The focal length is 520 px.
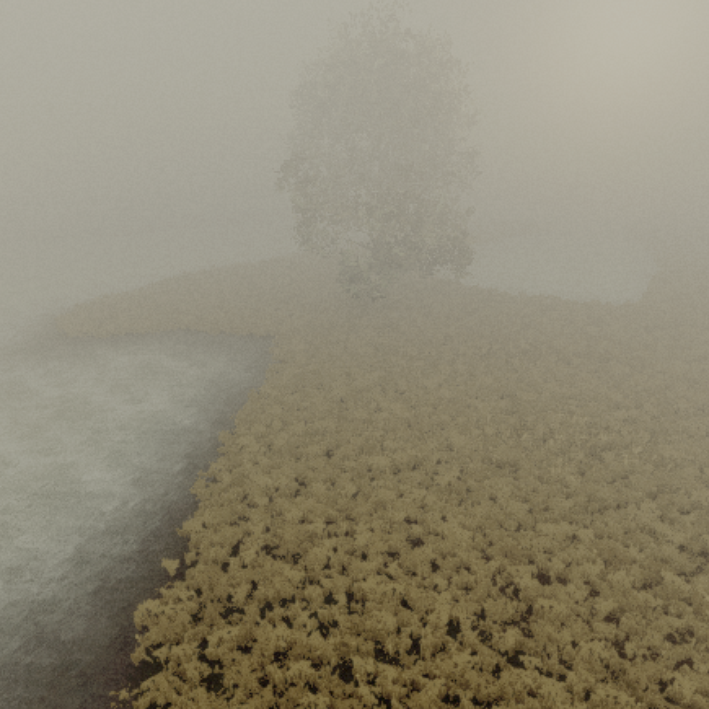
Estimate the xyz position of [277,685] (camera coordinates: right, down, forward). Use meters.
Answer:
(-1.65, 7.01, 10.68)

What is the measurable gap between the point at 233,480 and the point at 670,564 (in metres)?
12.6

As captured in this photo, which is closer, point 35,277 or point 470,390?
point 470,390

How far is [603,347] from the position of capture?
30.1 metres

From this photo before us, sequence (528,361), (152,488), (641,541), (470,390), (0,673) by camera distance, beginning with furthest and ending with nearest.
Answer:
1. (528,361)
2. (470,390)
3. (152,488)
4. (641,541)
5. (0,673)

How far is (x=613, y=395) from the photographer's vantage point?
939 inches

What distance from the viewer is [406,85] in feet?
110

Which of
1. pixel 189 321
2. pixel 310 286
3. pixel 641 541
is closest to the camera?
pixel 641 541

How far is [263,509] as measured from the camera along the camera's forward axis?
15.6m

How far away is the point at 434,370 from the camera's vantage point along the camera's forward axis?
1054 inches

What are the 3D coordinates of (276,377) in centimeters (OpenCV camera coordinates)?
(-411, 120, 2638)

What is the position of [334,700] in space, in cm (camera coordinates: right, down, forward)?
(-42, 683, 1010)

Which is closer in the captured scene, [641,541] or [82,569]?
[82,569]

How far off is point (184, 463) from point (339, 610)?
29.5 ft

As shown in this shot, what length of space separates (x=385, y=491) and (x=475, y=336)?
16.8m

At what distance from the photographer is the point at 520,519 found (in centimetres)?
1610

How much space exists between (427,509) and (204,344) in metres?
19.6

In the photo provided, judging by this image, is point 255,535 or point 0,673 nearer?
point 0,673

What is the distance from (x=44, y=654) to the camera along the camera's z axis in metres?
11.1

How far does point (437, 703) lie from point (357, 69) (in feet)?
108

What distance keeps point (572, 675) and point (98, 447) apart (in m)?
17.5
